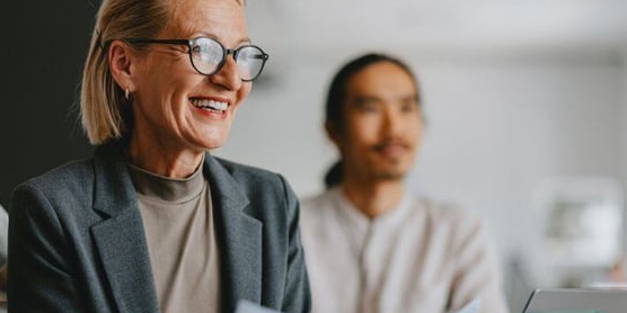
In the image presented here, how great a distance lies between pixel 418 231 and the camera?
2340 mm

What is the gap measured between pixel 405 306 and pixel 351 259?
0.53ft

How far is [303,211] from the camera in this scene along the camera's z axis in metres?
2.39

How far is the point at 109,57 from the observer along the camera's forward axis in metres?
1.47

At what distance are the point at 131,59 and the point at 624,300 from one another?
2.41 ft

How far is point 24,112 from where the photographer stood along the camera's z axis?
4.31 meters

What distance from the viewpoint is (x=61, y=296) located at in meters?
1.32

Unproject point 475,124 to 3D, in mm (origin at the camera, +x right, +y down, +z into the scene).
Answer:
(2060, -409, 13391)

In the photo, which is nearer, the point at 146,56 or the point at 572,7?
the point at 146,56

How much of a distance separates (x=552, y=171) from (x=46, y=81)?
32.5ft

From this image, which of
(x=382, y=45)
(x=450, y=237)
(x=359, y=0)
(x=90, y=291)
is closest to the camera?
(x=90, y=291)

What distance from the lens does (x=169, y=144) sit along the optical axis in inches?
57.2

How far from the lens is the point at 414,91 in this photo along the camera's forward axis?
7.91 ft

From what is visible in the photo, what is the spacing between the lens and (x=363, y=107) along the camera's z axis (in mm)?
2377

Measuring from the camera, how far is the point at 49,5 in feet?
14.2

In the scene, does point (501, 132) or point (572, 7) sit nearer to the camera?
point (572, 7)

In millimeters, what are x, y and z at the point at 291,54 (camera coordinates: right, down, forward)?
(-264, -1225, 12559)

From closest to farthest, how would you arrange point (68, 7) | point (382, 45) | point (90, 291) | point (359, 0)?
point (90, 291)
point (68, 7)
point (359, 0)
point (382, 45)

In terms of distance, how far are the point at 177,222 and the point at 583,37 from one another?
11055 mm

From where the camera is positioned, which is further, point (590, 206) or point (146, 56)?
point (590, 206)

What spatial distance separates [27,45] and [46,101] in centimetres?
25

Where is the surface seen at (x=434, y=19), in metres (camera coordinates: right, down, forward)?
(1.27, -1.43, 10.97)

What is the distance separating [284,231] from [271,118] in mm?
12106
